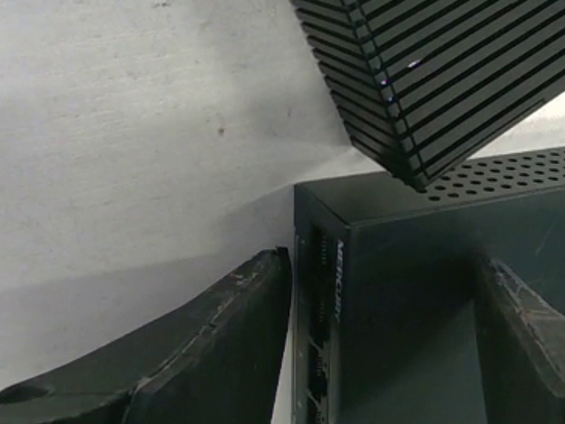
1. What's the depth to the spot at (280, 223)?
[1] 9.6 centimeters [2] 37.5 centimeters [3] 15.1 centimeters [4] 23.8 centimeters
3
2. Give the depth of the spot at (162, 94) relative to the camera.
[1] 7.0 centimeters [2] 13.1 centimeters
2
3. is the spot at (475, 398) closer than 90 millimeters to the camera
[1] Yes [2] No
2
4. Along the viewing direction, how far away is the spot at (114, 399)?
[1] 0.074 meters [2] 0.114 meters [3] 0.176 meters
1
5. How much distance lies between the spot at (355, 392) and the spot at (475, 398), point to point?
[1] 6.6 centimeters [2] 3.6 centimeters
2
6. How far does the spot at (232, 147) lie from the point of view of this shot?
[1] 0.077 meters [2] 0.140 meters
2
